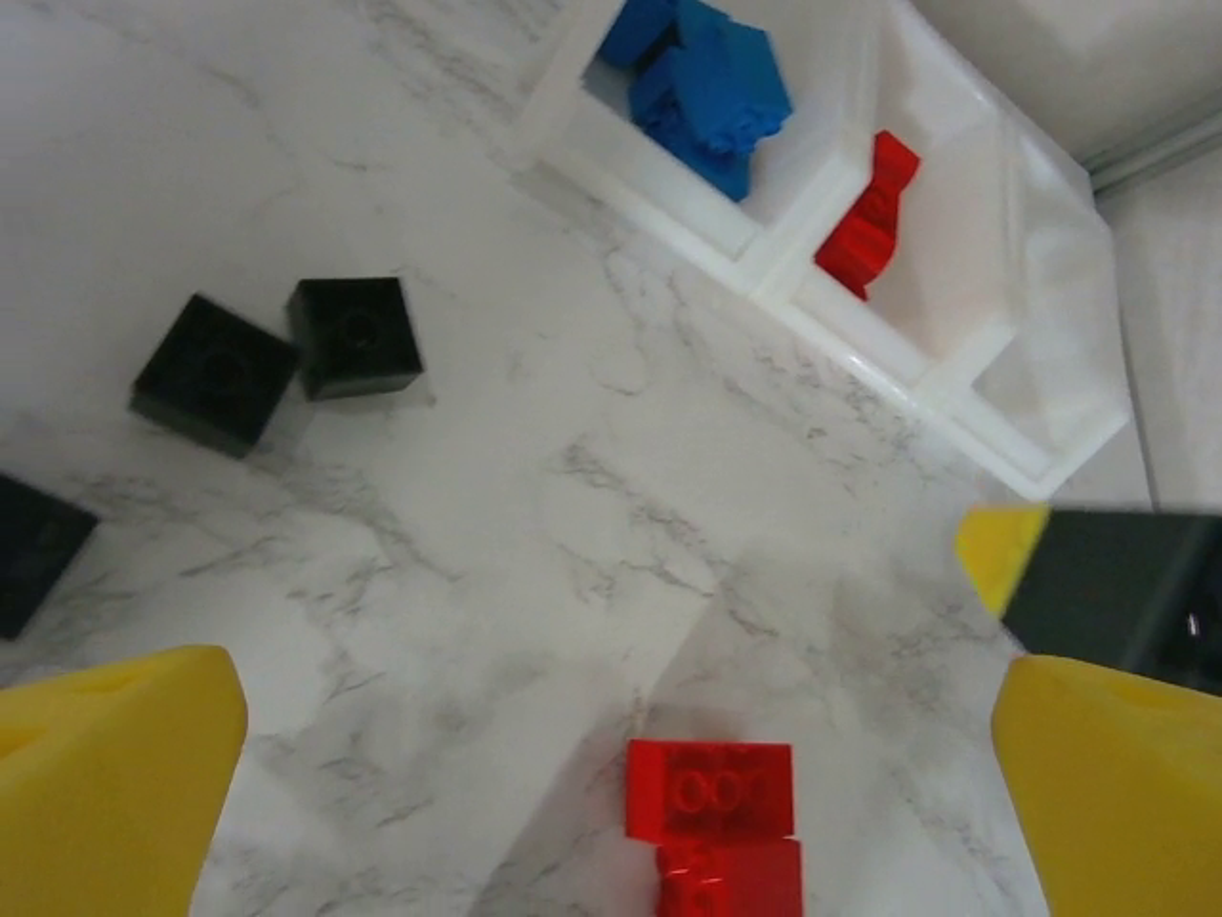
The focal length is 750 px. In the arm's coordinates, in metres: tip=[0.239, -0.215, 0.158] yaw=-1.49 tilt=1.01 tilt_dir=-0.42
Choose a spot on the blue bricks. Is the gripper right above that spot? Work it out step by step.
Blue bricks: pixel (697, 77)
Spot straight below the gripper: (296, 692)
Error right in the picture: about 0.112 m
Error up in the picture: about 0.246 m
Picture right, in the arm's axes = (cos(yaw), sin(yaw)) = (cos(-1.49), sin(-1.49)) = (0.081, -0.997)
Picture up, in the arm's axes = (-sin(yaw), cos(yaw)) = (0.997, 0.081)
Move = error right * picture right + error up * picture up = 0.112 * (0.081, -0.997) + 0.246 * (0.997, 0.081) = (0.254, -0.092) m
New position = tip + move = (0.239, -0.215) + (0.254, -0.092) = (0.493, -0.307) m
Length of the move = sqrt(0.254^2 + (-0.092)^2) = 0.270 m
Lined up (within 0.02 m)? 0.270 >= 0.02, so no
